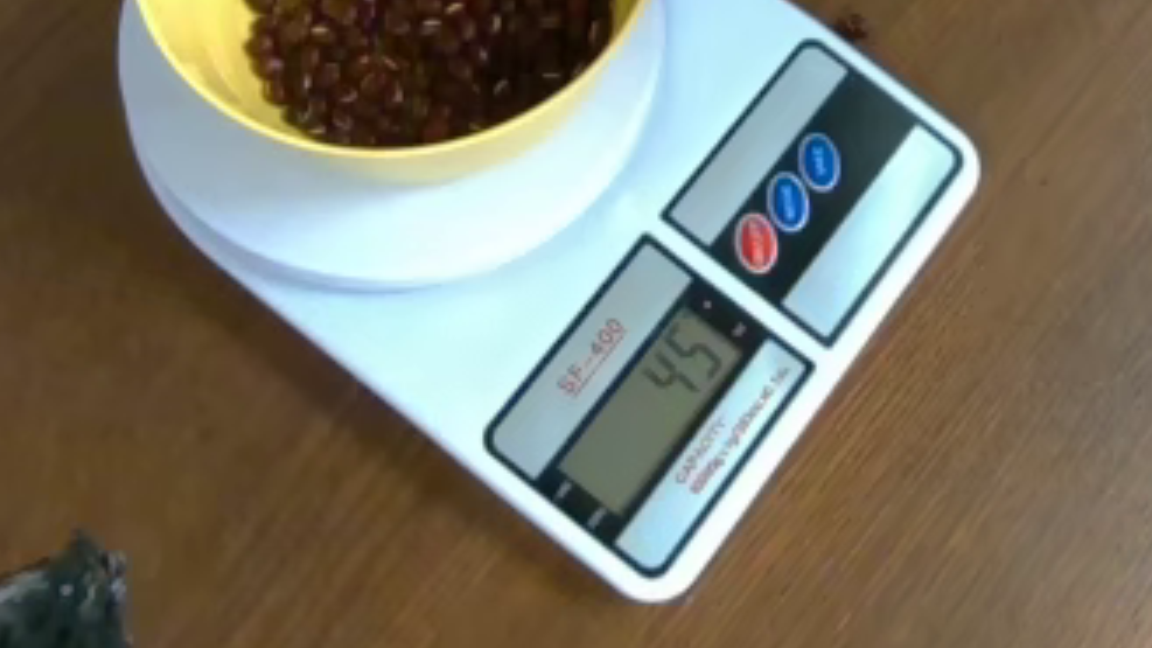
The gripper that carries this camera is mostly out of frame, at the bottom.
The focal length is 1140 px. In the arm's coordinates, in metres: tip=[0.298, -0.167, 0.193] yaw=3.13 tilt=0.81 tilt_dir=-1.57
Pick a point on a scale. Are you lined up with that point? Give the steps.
Scale: at (607, 302)
Where the gripper would land if lowered straight down: (672, 641)
Error right in the image ≈ -0.017 m
Error up in the image ≈ 0.081 m
Image right, in the arm's axes = (cos(yaw), sin(yaw)) = (cos(3.13), sin(3.13)) = (-1.000, 0.012)
Image up, in the arm's axes = (-sin(yaw), cos(yaw)) = (-0.012, -1.000)
Move = error right × image right + error up × image up = -0.017 × (-1.000, 0.012) + 0.081 × (-0.012, -1.000) = (0.016, -0.081) m
New position = tip + move = (0.298, -0.167) + (0.016, -0.081) = (0.314, -0.248) m
Distance to move = √(0.016² + (-0.081)²) = 0.083 m
Lined up (within 0.02 m)? 0.083 ≥ 0.02, so no
